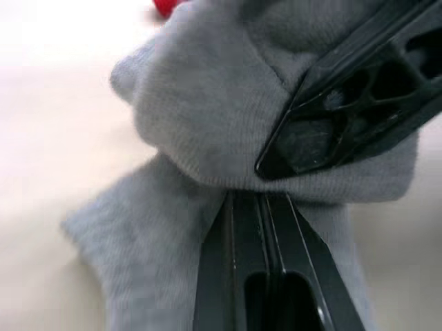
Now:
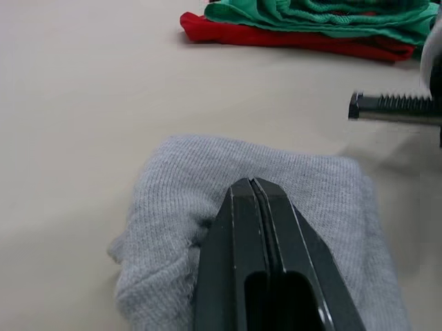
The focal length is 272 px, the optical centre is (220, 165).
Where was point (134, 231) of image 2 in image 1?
moved
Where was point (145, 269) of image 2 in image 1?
moved
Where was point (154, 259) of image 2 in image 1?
moved
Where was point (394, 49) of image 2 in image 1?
hidden
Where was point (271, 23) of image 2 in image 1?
out of view
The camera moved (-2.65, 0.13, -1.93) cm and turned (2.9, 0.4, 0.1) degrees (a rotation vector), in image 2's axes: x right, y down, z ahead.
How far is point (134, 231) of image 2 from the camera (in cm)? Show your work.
In image 1: it moved, so can't triangulate
Estimated depth ≈ 7.6 cm
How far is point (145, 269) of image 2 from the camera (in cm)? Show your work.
In image 1: it moved, so can't triangulate
Estimated depth ≈ 6.5 cm
